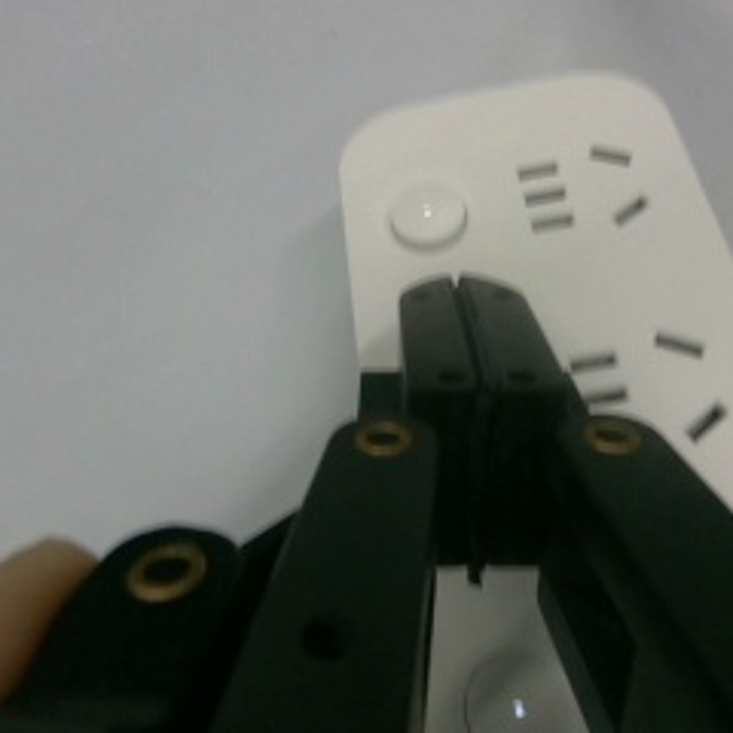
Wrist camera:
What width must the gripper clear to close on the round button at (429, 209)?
Measured across, the round button at (429, 209) comes to 1.5 cm.
